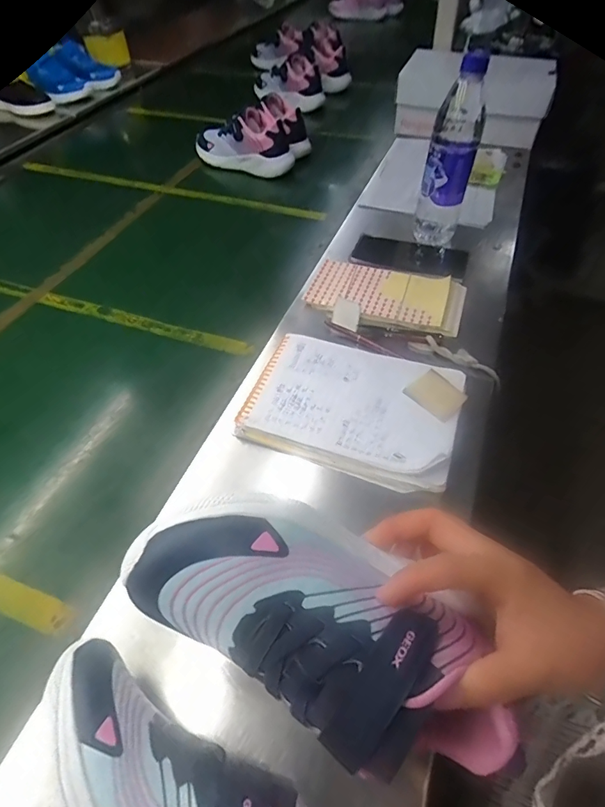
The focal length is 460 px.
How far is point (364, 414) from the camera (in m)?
0.47
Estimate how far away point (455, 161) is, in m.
0.57
